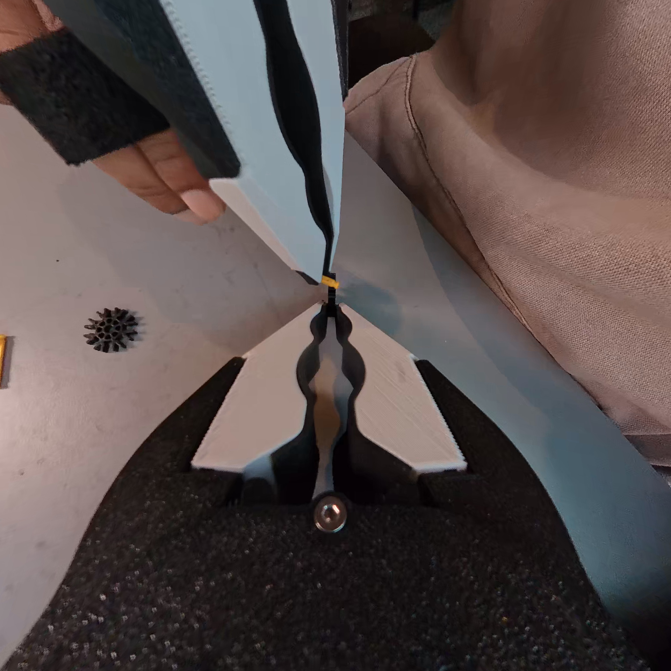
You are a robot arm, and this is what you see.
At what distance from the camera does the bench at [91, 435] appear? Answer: around 0.130 metres
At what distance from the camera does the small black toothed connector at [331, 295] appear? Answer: around 0.146 metres
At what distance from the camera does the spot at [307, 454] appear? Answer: around 0.076 metres
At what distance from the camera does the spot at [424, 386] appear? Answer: around 0.086 metres
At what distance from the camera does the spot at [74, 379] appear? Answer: around 0.135 metres
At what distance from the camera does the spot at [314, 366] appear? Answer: around 0.107 metres
